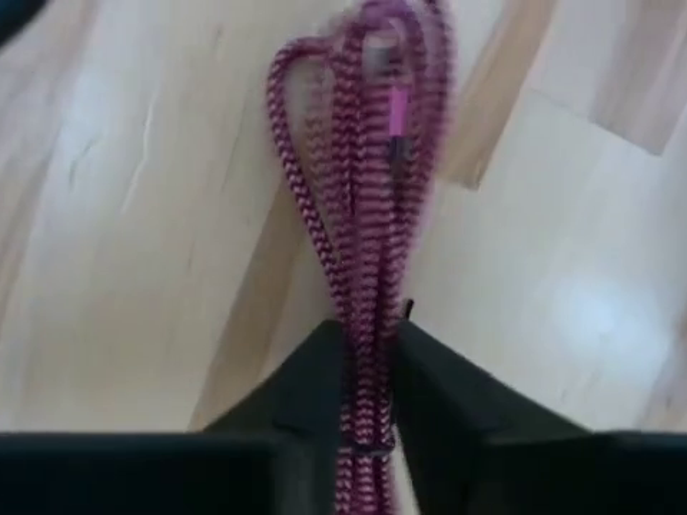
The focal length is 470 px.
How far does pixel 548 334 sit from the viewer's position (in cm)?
9.6

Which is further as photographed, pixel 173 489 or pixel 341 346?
pixel 341 346

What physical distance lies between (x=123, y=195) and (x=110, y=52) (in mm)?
20

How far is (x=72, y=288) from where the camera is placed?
71mm

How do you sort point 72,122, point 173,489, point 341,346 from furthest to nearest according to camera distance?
1. point 341,346
2. point 72,122
3. point 173,489

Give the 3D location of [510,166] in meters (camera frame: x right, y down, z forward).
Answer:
(0.030, -0.016, 0.084)

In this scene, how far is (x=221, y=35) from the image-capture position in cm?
6.8

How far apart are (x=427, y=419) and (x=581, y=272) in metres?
0.044

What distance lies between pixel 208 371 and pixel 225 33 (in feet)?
0.178

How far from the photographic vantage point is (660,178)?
0.092m

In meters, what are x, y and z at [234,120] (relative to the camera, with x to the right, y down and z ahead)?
(-0.017, -0.021, 0.072)

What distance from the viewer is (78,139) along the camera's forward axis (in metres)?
0.067

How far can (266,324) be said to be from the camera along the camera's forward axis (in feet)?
0.263

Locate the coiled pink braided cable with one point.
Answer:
(364,186)

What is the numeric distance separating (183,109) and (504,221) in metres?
0.058

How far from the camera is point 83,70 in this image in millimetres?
65

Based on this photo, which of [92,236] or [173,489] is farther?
[92,236]

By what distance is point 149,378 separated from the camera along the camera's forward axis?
0.077 m
